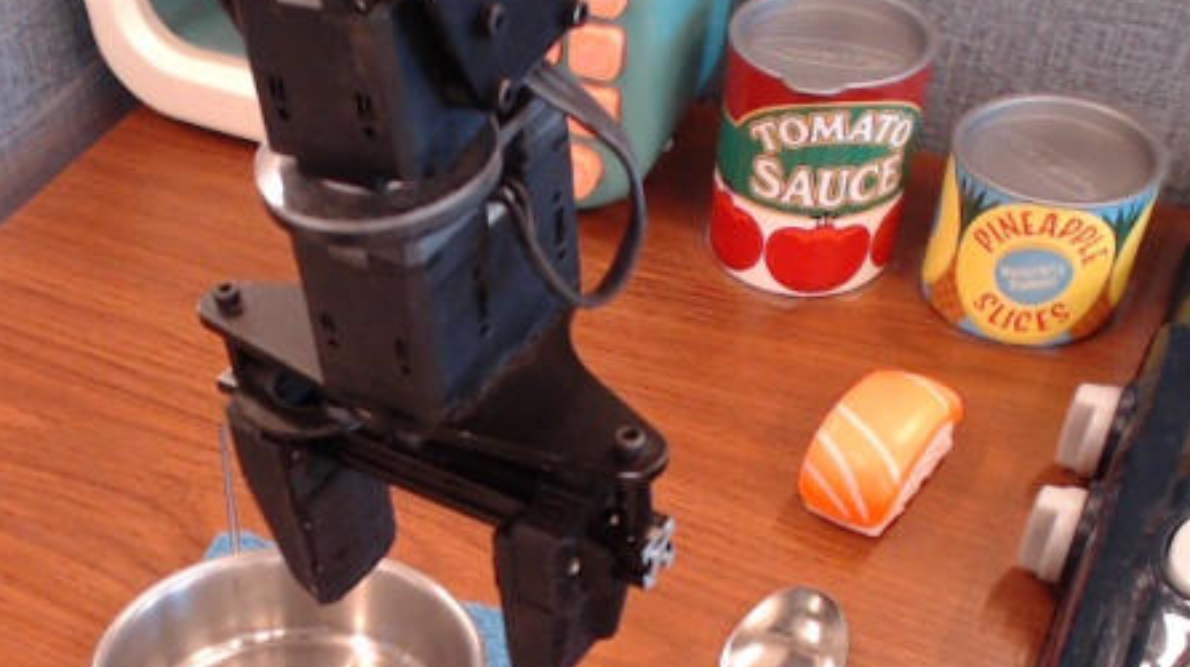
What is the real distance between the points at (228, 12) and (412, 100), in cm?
3.6
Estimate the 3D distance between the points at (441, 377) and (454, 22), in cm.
6.4
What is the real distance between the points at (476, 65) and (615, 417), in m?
0.066
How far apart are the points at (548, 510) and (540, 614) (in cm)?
2.1
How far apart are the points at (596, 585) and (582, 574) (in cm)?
0.7
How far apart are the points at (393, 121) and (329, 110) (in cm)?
1.1
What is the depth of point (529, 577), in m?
0.287
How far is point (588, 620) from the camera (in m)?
0.318
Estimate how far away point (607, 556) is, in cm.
28.5
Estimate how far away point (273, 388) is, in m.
0.317
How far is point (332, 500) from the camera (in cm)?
33.3
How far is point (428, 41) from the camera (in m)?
0.241
